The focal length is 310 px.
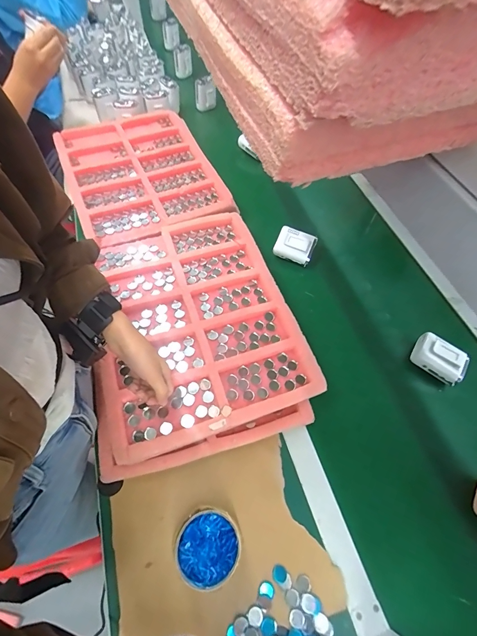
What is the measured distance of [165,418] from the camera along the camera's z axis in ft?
1.55

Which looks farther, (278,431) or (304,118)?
(278,431)

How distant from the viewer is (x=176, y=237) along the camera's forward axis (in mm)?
655

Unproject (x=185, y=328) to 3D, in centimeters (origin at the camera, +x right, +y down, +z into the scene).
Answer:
(-9.2, 1.9, 54.3)

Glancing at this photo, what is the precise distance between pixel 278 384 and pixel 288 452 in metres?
0.11

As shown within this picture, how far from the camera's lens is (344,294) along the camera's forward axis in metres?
0.66

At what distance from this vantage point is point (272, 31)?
0.11m

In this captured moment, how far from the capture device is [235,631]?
0.39 metres

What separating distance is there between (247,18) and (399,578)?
25.02 inches

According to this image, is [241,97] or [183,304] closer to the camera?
[241,97]

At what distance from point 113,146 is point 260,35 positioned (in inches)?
32.32

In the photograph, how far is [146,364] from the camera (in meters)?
0.40

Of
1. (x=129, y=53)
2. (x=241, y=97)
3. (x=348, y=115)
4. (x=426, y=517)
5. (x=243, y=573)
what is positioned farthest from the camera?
(x=129, y=53)

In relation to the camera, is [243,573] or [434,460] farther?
[434,460]

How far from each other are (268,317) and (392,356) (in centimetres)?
25.8

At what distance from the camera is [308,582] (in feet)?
1.37

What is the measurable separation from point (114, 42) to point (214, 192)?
87.1 cm

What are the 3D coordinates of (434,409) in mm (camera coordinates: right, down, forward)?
(350, 163, 556)

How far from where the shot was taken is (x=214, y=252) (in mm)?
639

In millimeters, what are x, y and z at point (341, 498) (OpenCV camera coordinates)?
(168, 295, 508)

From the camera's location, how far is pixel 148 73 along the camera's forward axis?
3.112ft

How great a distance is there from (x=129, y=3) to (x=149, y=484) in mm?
1691

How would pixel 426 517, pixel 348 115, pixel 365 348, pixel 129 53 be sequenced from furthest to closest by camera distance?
pixel 129 53 → pixel 365 348 → pixel 426 517 → pixel 348 115
